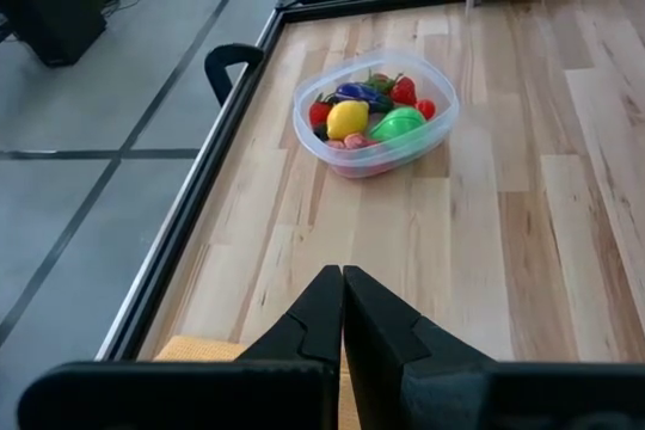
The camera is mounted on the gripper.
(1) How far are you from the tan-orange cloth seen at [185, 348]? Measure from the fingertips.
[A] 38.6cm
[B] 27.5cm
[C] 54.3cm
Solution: B
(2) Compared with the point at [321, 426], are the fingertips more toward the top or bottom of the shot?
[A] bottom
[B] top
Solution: B
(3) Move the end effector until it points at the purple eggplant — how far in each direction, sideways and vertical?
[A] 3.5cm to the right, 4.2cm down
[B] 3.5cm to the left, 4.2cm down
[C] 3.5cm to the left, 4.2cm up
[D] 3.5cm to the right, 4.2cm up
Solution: D
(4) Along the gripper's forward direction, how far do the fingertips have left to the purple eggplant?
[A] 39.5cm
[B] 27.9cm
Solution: A
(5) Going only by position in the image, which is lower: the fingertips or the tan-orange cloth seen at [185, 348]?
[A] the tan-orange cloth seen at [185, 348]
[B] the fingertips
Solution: A
